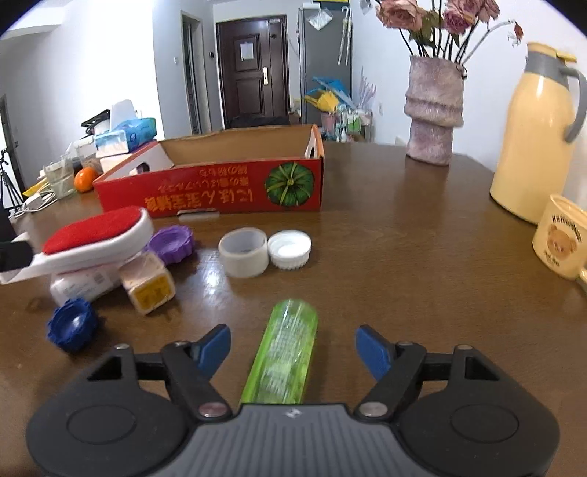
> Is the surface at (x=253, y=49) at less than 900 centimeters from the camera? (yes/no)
yes
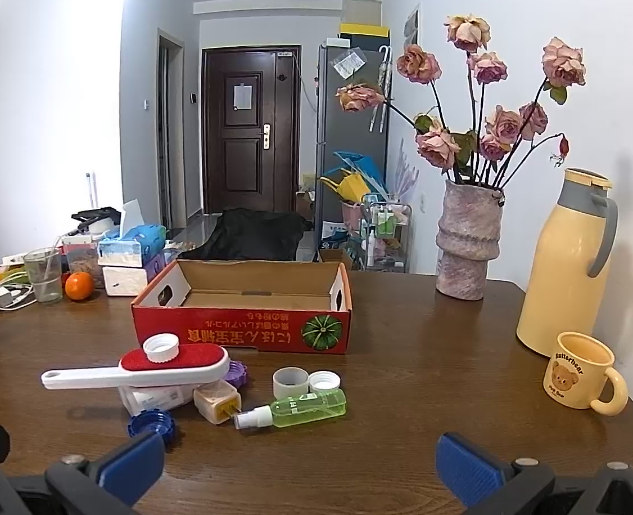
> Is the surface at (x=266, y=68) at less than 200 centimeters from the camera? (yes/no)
no
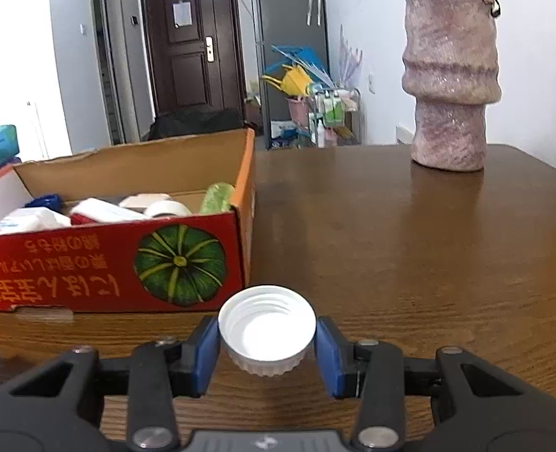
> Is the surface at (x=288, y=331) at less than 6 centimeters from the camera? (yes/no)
no
